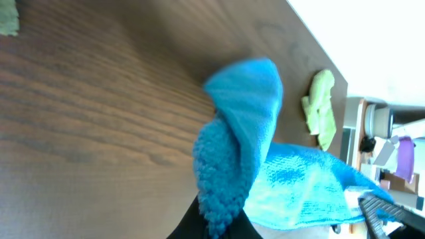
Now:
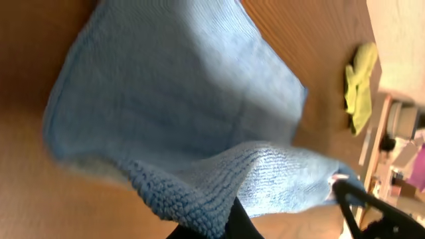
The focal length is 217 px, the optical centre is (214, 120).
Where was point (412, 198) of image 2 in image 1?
[402, 191]
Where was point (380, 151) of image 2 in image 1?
[361, 152]
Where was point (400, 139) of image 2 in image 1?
[378, 138]
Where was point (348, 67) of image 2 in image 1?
[304, 98]
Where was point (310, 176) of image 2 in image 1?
hidden
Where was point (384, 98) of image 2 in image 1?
[357, 102]
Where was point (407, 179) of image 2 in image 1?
[394, 172]
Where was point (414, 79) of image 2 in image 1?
[378, 86]
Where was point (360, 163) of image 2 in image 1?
hidden
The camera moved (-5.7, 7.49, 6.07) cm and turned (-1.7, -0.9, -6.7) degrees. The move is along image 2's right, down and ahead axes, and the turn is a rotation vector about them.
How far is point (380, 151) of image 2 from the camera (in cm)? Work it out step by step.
In image 1: (361, 152)
Lens distortion: small
Corrected for the turn = (361, 152) rotated by (1.7, 0.9, 6.7) degrees = (361, 163)
Disparity in x = 361 - 380 = -19 px
Pixels from centre = 361 - 214 = 147 px
Depth = (focal length * move right - pixels from centre * move ahead) / disparity = (217 * (-5.7) - 147 * 6.07) / (-19) = (-1236.9 - 892.29) / (-19) = -2129.19 / (-19) = 112.1 cm
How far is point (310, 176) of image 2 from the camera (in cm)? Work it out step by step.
In image 1: hidden, so can't triangulate
Depth ≈ 20.5 cm
